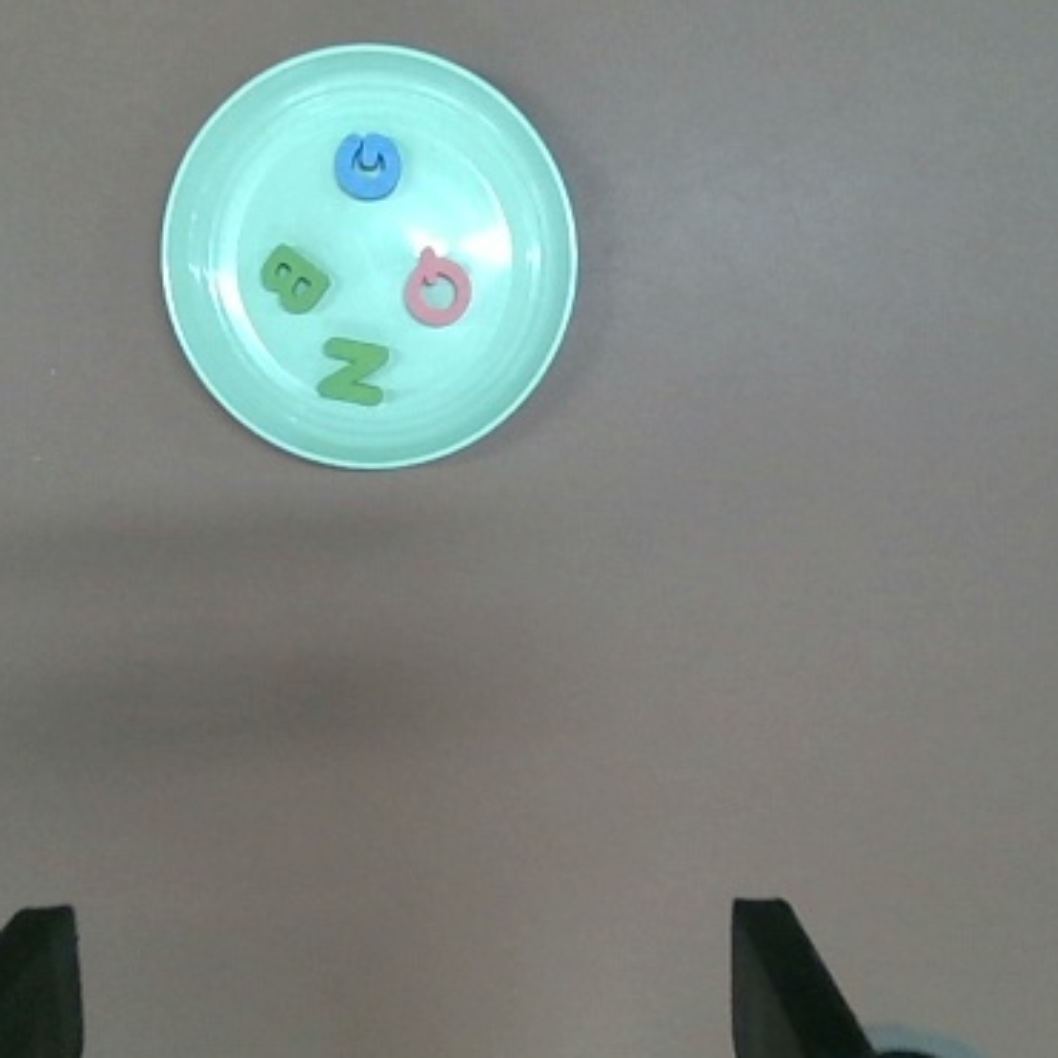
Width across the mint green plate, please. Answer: about 19.8 cm
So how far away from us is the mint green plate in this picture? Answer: about 55.0 cm
